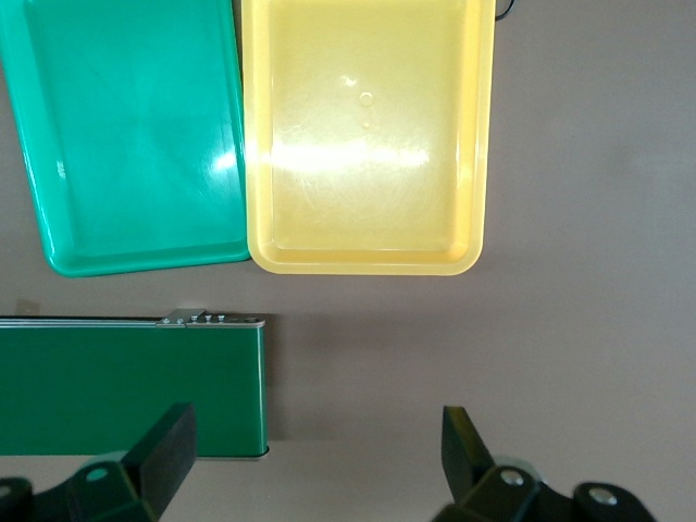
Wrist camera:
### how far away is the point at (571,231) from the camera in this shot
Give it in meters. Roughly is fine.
0.50

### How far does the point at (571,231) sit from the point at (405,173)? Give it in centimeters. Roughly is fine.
21

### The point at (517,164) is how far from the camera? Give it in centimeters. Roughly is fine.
49

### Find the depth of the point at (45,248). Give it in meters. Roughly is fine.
0.48

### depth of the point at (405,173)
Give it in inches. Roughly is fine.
19

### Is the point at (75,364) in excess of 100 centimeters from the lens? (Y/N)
N

